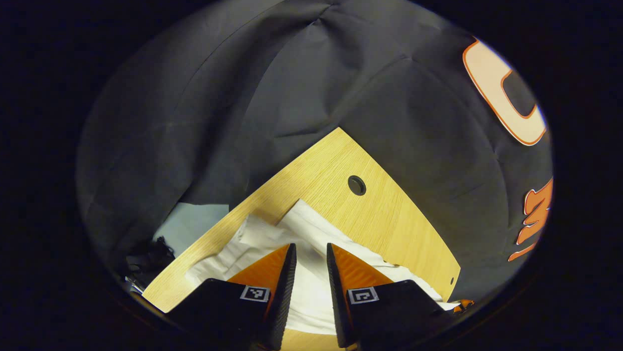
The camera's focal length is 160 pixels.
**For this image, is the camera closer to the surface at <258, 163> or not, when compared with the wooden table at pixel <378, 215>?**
no

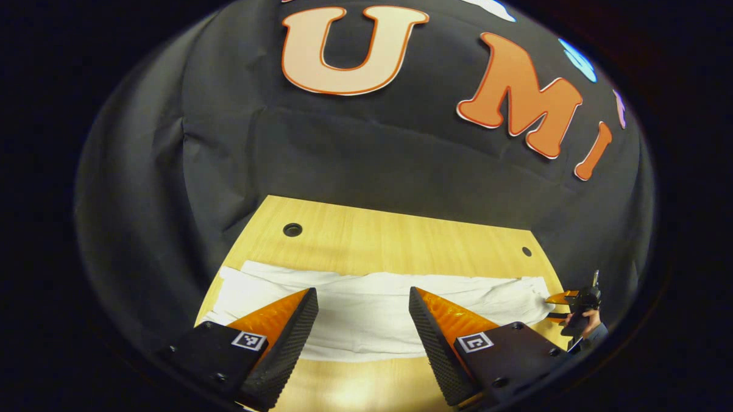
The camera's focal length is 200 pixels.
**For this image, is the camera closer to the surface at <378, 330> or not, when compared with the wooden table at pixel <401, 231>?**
yes

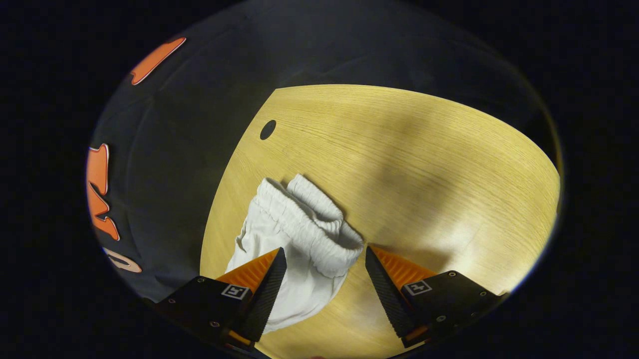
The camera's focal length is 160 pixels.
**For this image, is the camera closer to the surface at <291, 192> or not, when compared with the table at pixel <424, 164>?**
no

